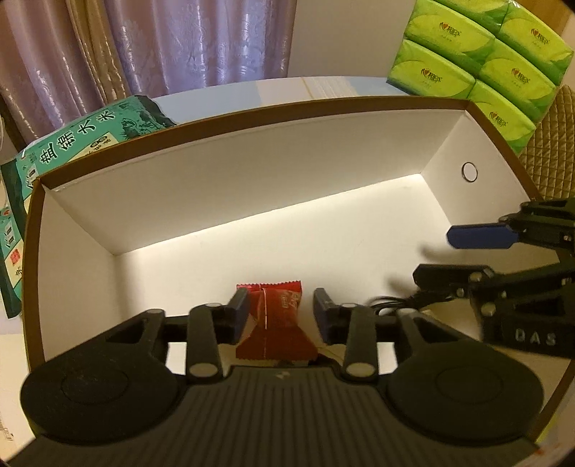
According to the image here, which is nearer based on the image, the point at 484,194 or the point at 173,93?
the point at 484,194

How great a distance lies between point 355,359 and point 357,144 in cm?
16.5

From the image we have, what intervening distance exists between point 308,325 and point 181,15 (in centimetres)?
118.1

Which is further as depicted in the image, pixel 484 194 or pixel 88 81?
pixel 88 81

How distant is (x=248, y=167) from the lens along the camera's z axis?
174 millimetres

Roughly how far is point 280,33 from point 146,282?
1.209 meters

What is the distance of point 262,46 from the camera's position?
101.2cm

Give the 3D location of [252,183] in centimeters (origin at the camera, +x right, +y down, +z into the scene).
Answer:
(-2.2, -3.3, 19.2)

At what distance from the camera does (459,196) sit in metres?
0.238

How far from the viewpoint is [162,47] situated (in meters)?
0.882

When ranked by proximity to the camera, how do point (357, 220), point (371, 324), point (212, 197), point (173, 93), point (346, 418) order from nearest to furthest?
point (346, 418) → point (371, 324) → point (212, 197) → point (357, 220) → point (173, 93)

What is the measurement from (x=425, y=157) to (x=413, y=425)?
27.3 cm

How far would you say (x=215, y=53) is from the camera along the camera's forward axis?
3.232ft

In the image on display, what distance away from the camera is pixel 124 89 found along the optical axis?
0.884 meters

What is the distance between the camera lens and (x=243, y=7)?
810 mm

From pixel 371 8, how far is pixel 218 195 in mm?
709

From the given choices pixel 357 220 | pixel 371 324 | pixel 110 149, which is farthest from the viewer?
pixel 357 220

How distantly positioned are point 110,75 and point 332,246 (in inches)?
45.32

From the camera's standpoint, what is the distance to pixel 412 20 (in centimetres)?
27.6

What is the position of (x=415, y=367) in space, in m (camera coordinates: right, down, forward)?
(0.034, 0.036, 0.056)

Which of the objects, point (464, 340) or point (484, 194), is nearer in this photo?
point (464, 340)

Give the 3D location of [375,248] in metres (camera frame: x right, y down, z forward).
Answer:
(0.085, 0.018, 0.237)

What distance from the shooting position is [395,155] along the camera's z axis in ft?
0.738
